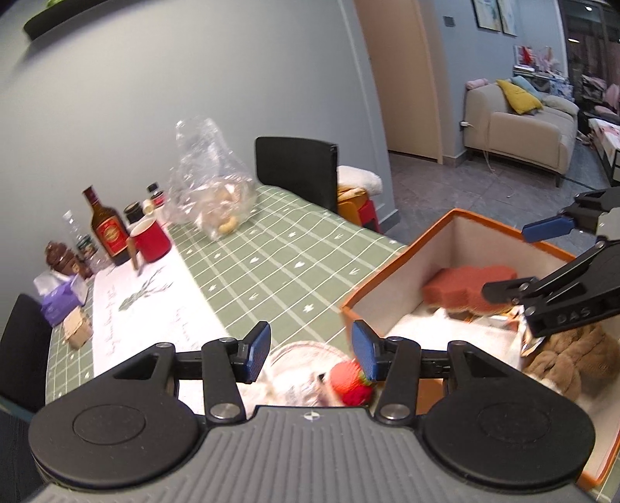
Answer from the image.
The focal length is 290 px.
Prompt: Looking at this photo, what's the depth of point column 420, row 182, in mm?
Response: 2126 mm

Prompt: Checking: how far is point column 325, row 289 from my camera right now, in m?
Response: 0.455 m

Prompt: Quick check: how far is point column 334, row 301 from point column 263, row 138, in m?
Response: 0.642 m

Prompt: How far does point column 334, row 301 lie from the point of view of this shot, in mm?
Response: 431 mm

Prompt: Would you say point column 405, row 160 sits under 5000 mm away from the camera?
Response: yes

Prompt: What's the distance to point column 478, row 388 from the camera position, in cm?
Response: 6.1 cm

